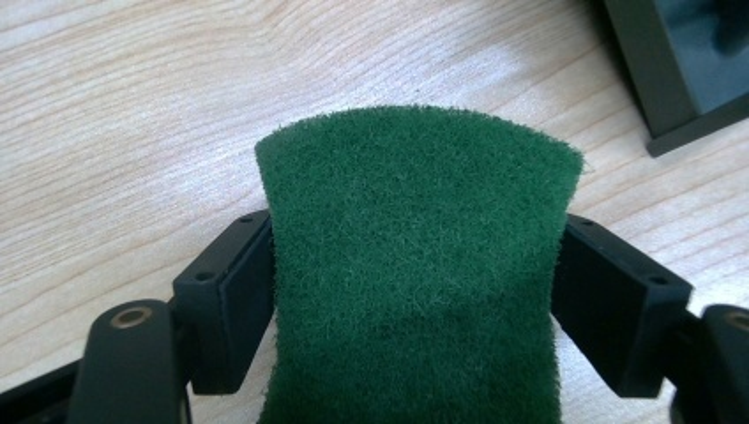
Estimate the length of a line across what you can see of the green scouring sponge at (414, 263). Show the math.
True size ≈ 5.7 cm
Edges: (279, 263), (554, 265)
Apparent size = √((554 − 279)² + (265 − 263)²) = 275 px
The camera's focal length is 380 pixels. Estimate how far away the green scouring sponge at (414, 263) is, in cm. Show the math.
Distance from the camera = focal length × true size ÷ apparent size = 380 × 5.7 ÷ 275 = 7.9 cm
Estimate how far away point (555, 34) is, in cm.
11.6
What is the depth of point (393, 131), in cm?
7.8
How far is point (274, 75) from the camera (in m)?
0.119
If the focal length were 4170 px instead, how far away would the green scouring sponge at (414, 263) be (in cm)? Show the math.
Distance from the camera = focal length × true size ÷ apparent size = 4170 × 5.7 ÷ 275 = 86.4 cm
